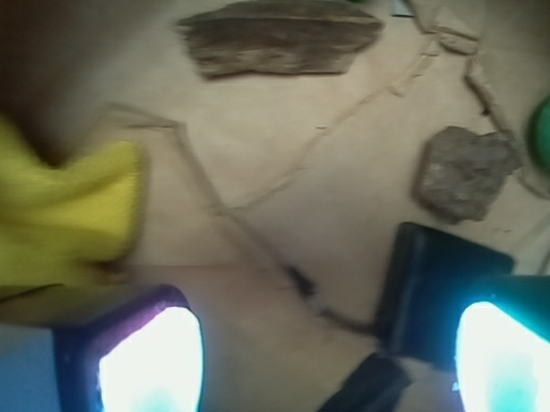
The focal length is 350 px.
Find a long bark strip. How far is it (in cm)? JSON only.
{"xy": [276, 34], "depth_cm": 11.5}
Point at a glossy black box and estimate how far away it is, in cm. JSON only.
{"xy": [429, 281], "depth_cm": 12.5}
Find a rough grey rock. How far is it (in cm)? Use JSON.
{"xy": [462, 171], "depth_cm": 12.1}
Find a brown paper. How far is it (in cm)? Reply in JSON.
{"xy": [317, 189], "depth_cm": 13.6}
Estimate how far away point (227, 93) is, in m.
0.129
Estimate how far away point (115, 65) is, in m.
0.120
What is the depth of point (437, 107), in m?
0.139
